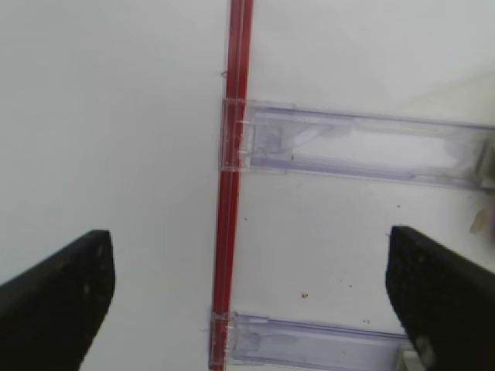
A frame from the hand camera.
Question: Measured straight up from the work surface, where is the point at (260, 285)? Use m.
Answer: 0.00 metres.

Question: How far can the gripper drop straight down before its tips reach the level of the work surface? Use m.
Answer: 0.09 metres.

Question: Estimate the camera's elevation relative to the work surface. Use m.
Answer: 0.19 metres.

